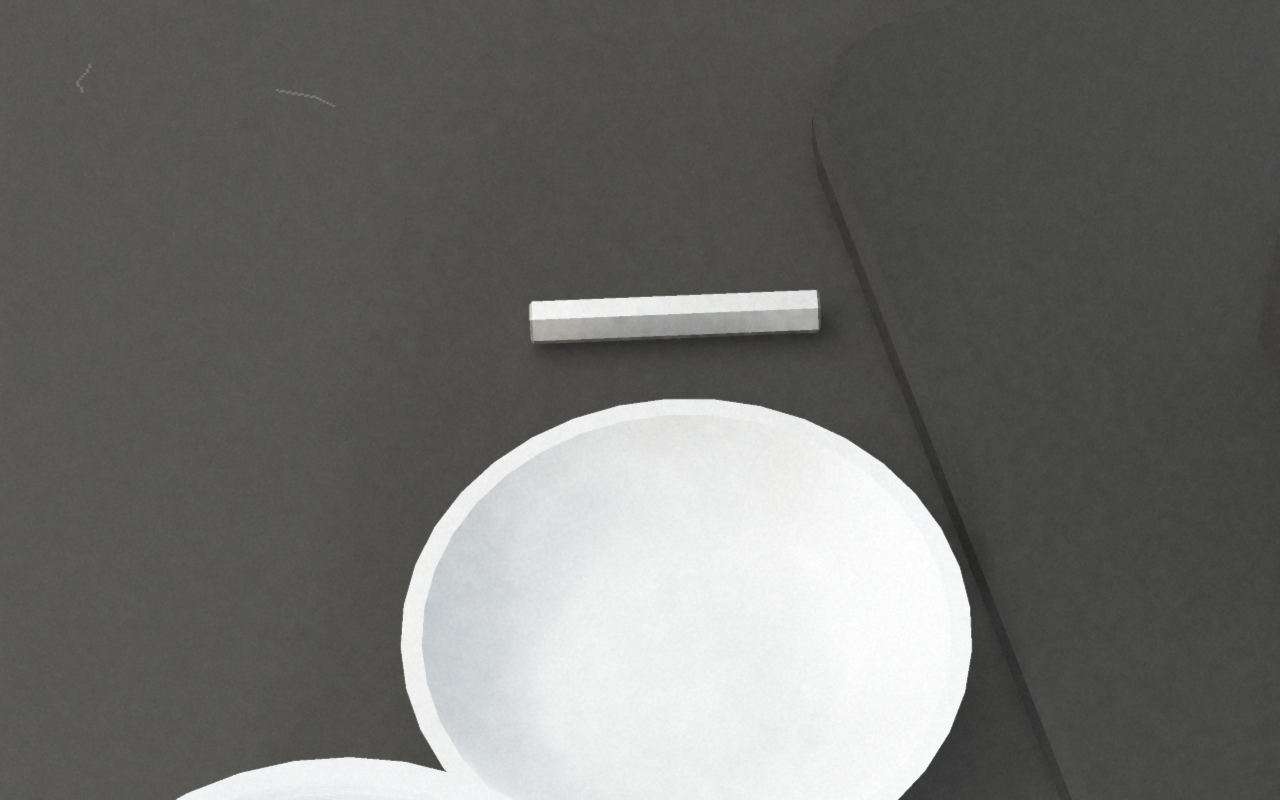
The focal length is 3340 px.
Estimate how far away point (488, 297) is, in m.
0.544
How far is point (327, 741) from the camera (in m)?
0.494
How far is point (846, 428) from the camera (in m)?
0.526
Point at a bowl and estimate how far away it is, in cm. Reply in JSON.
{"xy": [687, 615], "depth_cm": 50.1}
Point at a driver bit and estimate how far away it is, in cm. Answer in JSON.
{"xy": [675, 317], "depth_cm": 53.3}
